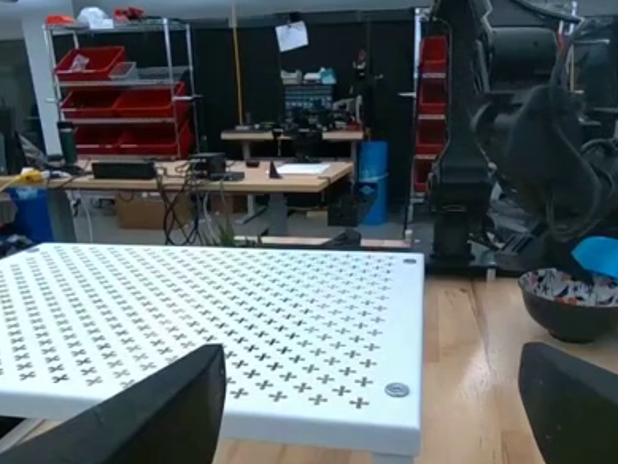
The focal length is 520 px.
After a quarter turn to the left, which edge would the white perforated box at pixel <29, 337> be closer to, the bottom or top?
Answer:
bottom
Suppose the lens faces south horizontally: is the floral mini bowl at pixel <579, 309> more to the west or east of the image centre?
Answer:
west
